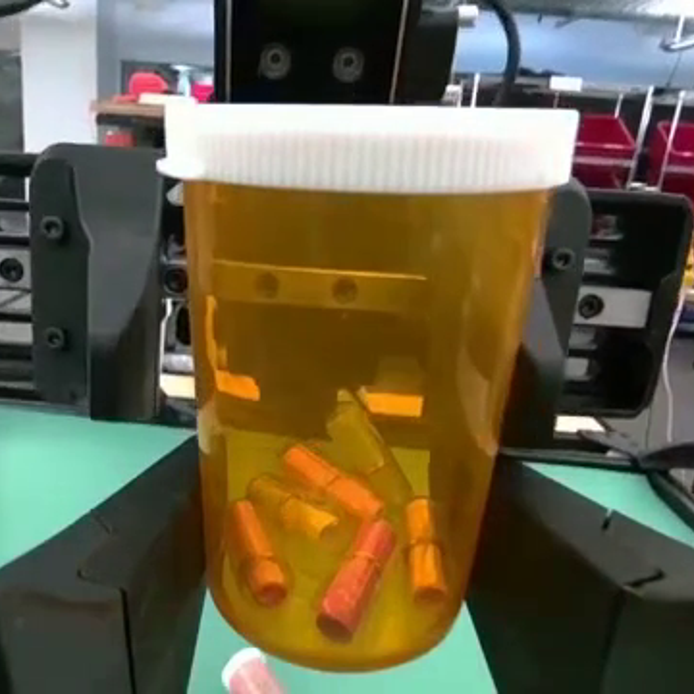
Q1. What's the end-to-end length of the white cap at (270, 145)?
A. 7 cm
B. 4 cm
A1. B.

